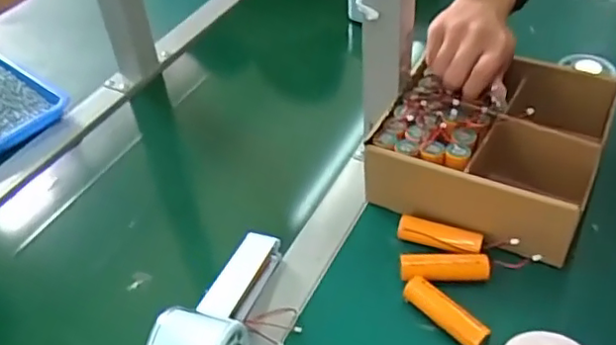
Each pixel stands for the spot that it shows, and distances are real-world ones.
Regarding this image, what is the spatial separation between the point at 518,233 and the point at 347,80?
1.07 metres

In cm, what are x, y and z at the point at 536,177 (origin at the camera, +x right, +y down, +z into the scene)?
(21.0, 0.4, 56.2)

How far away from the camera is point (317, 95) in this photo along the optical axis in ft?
5.08

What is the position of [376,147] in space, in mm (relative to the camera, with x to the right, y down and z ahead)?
(60, -22, 532)

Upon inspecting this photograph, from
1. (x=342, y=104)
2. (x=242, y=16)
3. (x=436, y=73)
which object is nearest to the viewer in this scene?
(x=436, y=73)

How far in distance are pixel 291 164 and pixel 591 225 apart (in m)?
1.15

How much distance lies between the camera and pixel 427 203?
0.54 m

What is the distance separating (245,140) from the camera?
158.8cm

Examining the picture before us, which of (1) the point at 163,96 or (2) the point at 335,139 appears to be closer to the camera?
(1) the point at 163,96

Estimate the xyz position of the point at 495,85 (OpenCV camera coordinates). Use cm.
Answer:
(16.8, -7.8, 54.1)

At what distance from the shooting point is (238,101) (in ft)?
5.00

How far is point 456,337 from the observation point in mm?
472

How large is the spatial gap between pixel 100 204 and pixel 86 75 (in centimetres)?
37.2

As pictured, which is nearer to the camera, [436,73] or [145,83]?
[436,73]

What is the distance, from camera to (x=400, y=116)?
1.831 feet

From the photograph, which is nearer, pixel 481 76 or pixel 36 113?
pixel 481 76

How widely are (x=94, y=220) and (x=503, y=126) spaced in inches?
32.16

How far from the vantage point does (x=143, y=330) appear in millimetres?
1170

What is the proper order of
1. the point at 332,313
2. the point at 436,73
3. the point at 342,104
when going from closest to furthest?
the point at 332,313 < the point at 436,73 < the point at 342,104

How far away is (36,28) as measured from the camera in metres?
0.86

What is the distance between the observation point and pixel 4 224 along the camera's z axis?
3.440 feet

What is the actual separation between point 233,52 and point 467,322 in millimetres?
1069

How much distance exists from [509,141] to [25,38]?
665mm
